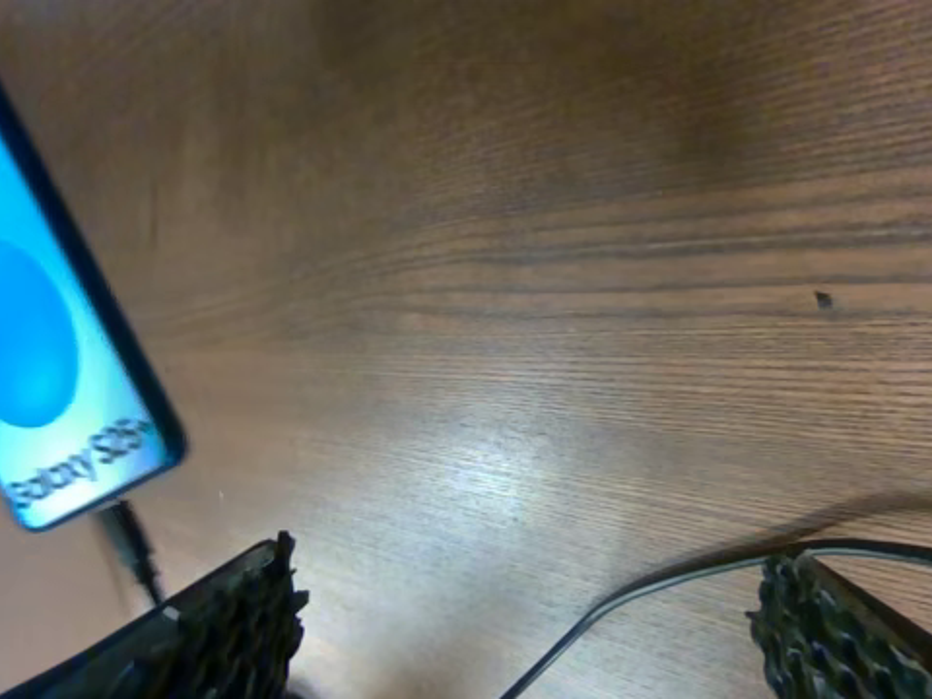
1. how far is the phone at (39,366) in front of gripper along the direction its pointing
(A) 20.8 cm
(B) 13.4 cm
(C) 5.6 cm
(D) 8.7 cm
(D) 8.7 cm
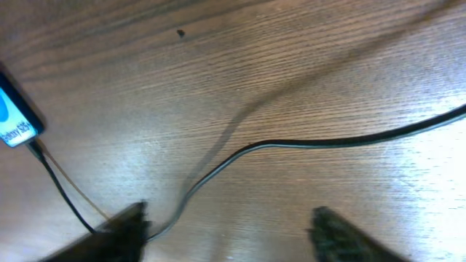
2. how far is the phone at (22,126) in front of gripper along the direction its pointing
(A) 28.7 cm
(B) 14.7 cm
(B) 14.7 cm
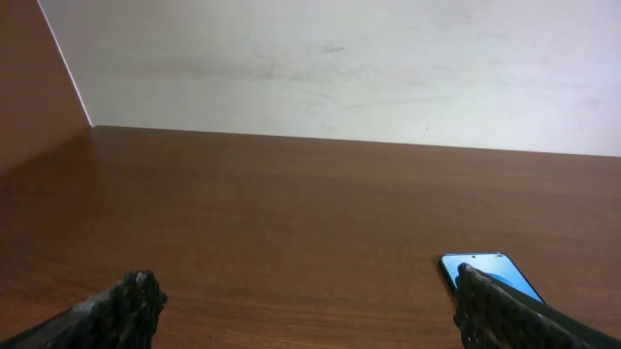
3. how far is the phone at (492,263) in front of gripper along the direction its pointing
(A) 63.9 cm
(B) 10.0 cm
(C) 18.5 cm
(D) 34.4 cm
(C) 18.5 cm
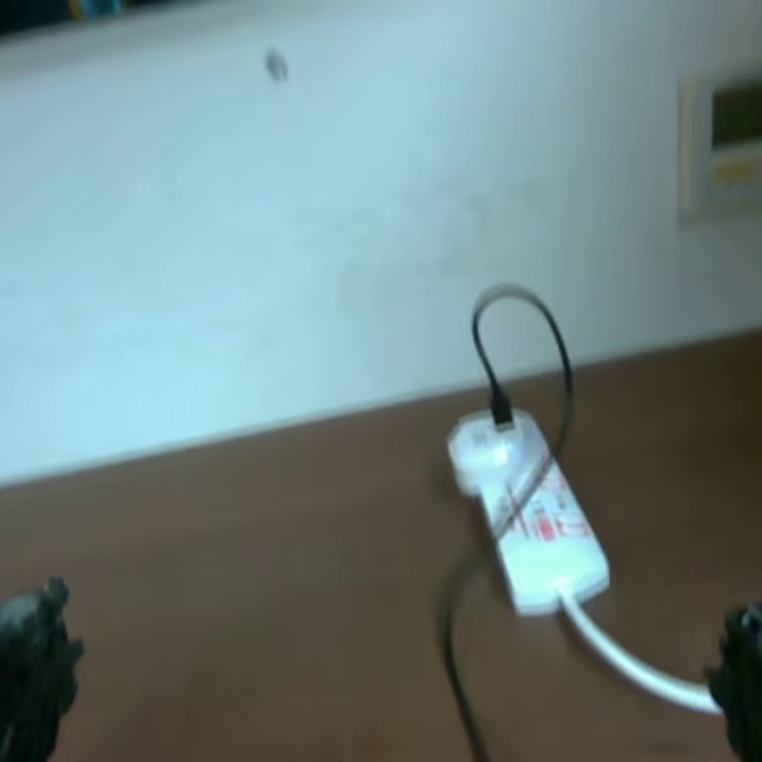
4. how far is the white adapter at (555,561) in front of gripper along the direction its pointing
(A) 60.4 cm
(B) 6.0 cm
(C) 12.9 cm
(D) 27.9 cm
(D) 27.9 cm
